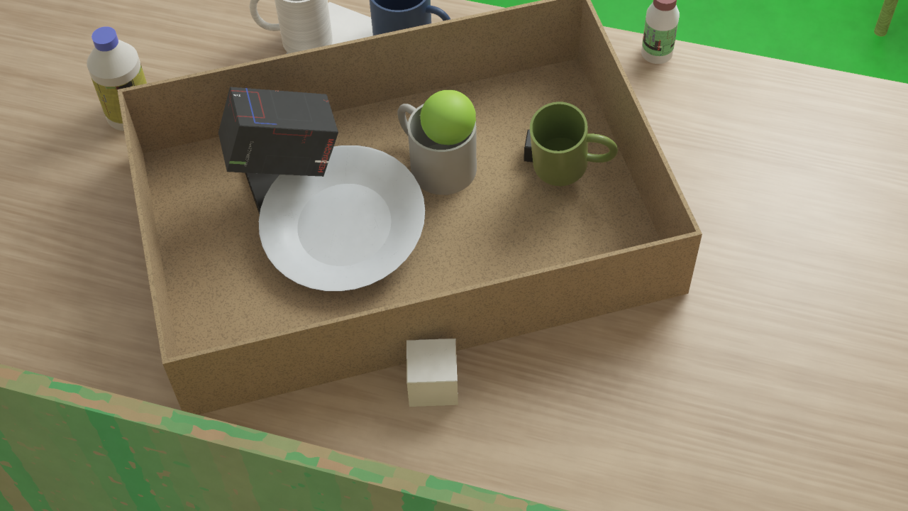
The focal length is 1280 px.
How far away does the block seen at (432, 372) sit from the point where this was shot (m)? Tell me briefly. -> Approximately 1.40m.
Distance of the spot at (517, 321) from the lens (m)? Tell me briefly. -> I'd say 1.47m.
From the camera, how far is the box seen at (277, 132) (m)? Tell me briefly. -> Approximately 1.49m.
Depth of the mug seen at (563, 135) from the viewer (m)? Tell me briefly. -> Around 1.60m.
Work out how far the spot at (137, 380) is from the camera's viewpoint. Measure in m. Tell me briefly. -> It's 1.47m away.
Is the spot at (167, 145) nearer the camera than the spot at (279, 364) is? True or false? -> False
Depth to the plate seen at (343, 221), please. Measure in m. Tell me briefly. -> Depth: 1.57m.
